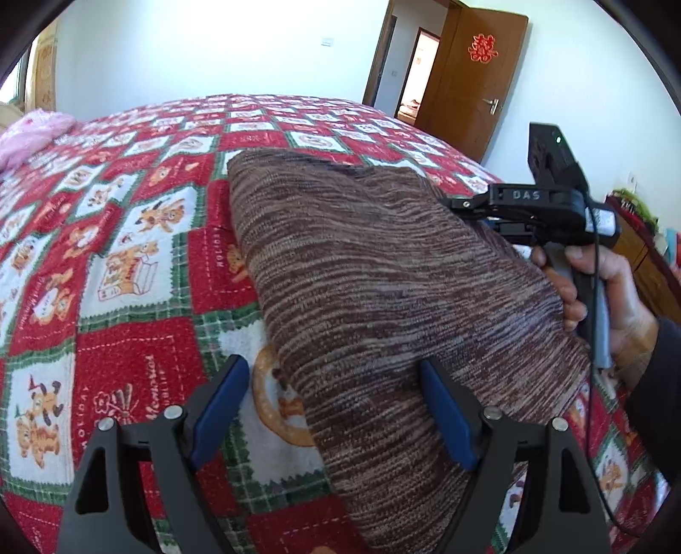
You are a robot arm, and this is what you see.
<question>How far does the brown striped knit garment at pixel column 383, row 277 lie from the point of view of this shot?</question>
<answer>about 13.1 cm</answer>
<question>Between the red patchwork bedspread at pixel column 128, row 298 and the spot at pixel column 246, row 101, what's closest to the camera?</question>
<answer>the red patchwork bedspread at pixel column 128, row 298</answer>
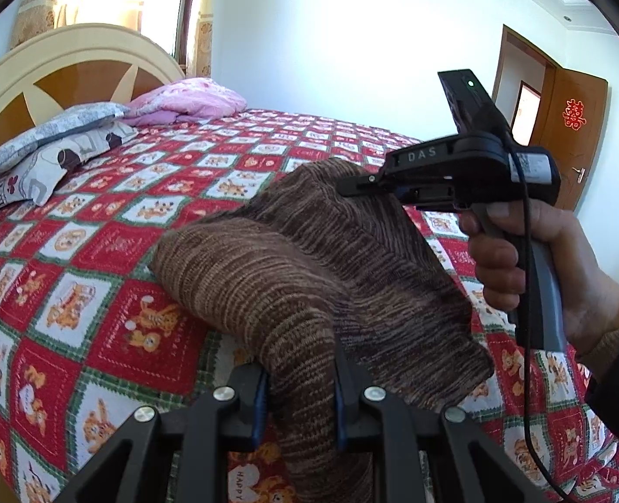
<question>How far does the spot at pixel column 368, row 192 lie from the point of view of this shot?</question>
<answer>about 20.4 cm</answer>
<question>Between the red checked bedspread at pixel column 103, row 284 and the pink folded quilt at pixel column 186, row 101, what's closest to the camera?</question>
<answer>the red checked bedspread</answer>
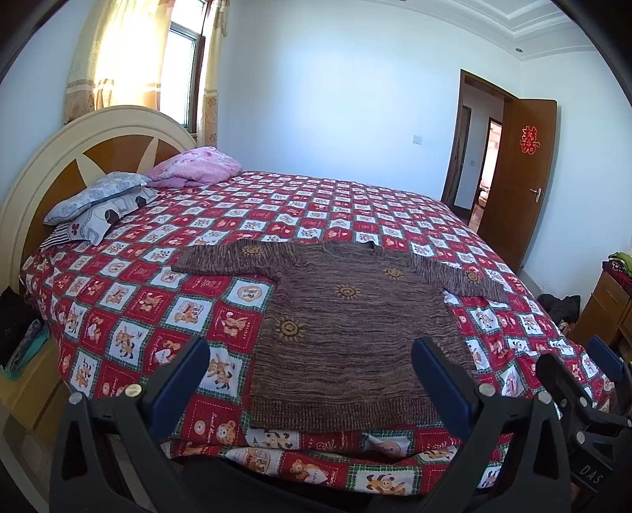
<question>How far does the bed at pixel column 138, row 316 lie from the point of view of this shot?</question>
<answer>about 36.1 cm</answer>
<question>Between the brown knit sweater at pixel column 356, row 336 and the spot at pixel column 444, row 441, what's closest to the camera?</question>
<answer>the spot at pixel column 444, row 441</answer>
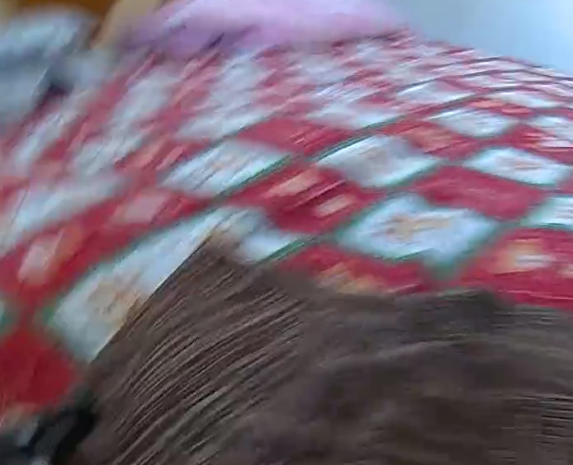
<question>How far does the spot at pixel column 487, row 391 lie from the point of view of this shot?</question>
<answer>about 17.1 cm</answer>
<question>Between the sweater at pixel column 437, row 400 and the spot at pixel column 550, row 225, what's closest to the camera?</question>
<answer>the sweater at pixel column 437, row 400</answer>
